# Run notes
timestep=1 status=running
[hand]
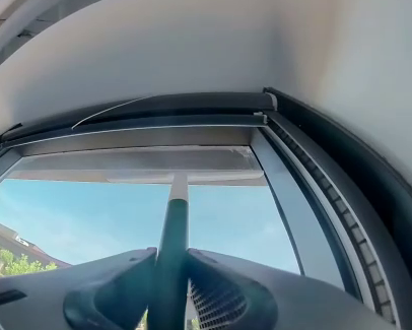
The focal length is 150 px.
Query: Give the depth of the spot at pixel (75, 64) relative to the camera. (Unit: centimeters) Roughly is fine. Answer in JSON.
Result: {"estimate_cm": 27}
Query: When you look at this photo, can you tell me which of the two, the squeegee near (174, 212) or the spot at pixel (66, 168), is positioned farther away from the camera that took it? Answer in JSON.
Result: {"estimate": "spot at pixel (66, 168)"}
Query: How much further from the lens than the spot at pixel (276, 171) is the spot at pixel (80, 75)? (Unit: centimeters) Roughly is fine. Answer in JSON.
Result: {"estimate_cm": 7}
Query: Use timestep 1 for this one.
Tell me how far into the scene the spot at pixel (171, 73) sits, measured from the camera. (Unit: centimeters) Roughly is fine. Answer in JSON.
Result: {"estimate_cm": 33}
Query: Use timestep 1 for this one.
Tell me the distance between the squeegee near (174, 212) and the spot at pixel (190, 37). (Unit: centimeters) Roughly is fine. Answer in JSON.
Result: {"estimate_cm": 36}
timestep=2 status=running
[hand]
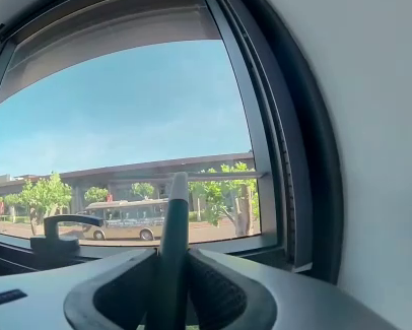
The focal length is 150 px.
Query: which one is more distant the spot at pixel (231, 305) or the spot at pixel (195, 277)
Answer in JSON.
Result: {"estimate": "spot at pixel (195, 277)"}
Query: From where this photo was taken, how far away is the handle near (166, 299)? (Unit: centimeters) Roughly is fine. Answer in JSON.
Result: {"estimate_cm": 7}
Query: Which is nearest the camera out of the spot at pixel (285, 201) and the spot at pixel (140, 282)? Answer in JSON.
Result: {"estimate": "spot at pixel (140, 282)"}
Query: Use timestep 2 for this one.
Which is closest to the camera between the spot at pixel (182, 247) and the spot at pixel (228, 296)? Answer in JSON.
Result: {"estimate": "spot at pixel (228, 296)"}
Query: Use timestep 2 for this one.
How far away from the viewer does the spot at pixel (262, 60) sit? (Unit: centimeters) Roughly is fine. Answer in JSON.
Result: {"estimate_cm": 22}
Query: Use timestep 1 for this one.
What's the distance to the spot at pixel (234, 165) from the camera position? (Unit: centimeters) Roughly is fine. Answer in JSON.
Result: {"estimate_cm": 36}
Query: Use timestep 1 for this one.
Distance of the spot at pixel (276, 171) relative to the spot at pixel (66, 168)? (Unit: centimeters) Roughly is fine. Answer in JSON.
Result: {"estimate_cm": 50}
